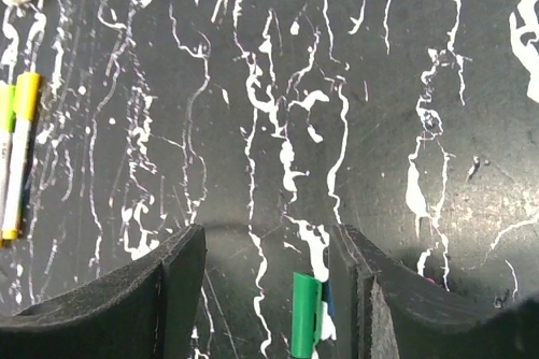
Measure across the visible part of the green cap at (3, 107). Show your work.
Physical size: about 4.0 cm
Opposite edges: (3, 128), (5, 84)
Size in the image = sqrt((5 - 3)^2 + (128 - 84)^2) = 44 px
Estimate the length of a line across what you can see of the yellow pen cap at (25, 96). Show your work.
Physical size: about 4.1 cm
Opposite edges: (22, 119), (29, 72)
Size in the image = sqrt((29 - 22)^2 + (119 - 72)^2) = 48 px
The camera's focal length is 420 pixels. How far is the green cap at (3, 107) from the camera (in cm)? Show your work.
Distance from the camera = focal length * physical size / size in the image = 420 * 4.0 / 44 = 38.2 cm
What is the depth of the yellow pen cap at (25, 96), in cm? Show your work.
Distance from the camera = focal length * physical size / size in the image = 420 * 4.1 / 48 = 35.9 cm
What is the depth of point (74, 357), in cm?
5.5
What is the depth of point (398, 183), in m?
0.210
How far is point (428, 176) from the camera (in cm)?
20.4
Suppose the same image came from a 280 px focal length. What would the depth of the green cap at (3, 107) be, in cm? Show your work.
Distance from the camera = focal length * physical size / size in the image = 280 * 4.0 / 44 = 25.5 cm
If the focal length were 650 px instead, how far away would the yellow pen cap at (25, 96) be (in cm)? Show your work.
Distance from the camera = focal length * physical size / size in the image = 650 * 4.1 / 48 = 55.5 cm
